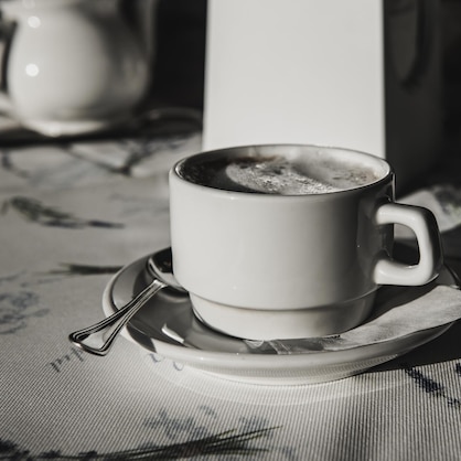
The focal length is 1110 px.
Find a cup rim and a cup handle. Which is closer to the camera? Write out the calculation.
Cup rim: pixel (260, 148), depth: about 51.0 cm
Cup handle: pixel (424, 243), depth: about 44.6 cm
Compare the depths: 44.6 < 51.0
Answer: cup handle
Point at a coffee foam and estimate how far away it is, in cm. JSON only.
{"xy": [280, 175], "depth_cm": 48.3}
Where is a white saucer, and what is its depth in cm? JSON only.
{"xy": [235, 350], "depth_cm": 45.3}
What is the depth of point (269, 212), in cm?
43.2
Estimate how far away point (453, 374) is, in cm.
44.8
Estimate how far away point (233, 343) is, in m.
0.459
